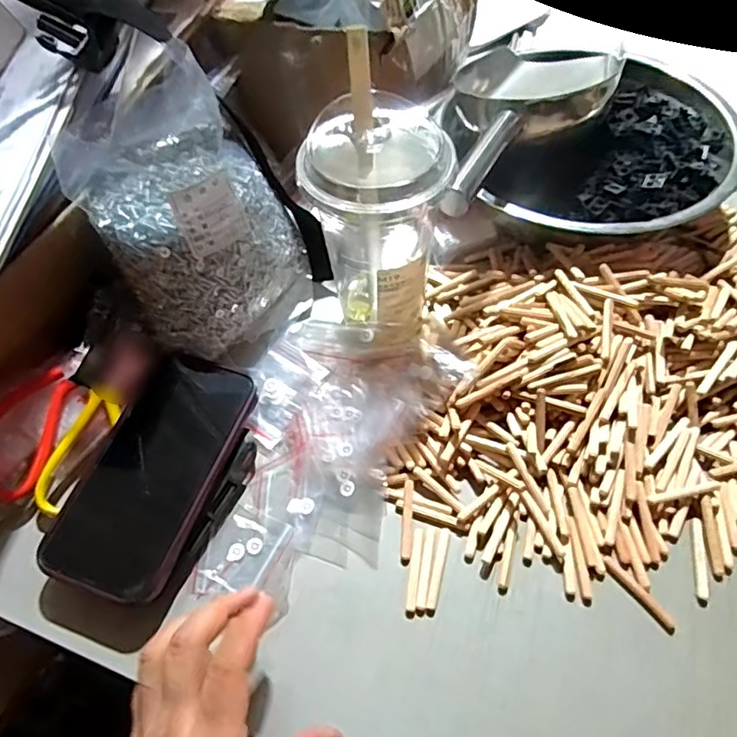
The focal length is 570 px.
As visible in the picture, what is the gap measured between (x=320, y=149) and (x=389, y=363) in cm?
15.6

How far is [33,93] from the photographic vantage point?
383 mm

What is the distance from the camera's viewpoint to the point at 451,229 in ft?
1.596

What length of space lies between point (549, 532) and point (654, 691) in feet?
0.320

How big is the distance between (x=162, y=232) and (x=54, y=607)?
247mm

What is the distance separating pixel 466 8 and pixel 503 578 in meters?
0.473

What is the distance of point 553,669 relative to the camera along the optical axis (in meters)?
0.325

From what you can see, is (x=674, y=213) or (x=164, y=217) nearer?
(x=164, y=217)

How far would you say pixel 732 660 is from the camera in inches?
12.75

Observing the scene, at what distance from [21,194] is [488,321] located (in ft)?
1.043

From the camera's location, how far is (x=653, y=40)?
64.0 cm

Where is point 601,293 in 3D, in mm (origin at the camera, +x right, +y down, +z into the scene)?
(167, -54, 411)

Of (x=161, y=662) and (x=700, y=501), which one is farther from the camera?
(x=700, y=501)

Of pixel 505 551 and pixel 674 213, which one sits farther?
pixel 674 213

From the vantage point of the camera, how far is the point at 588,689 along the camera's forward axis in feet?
1.045

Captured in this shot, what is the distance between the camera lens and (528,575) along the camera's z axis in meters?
0.353

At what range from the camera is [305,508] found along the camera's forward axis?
14.82 inches

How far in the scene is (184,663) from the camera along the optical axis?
0.920ft

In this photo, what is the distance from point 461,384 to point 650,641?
18.6 cm

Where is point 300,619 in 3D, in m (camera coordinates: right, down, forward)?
(-0.041, 0.151, 0.346)

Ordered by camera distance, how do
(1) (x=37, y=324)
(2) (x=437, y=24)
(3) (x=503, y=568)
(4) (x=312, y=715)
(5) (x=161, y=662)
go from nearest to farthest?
(5) (x=161, y=662) < (4) (x=312, y=715) < (3) (x=503, y=568) < (1) (x=37, y=324) < (2) (x=437, y=24)

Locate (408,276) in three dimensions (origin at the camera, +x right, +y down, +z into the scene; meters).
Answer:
(0.027, -0.061, 0.382)

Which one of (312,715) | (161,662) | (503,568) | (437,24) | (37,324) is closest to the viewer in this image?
(161,662)
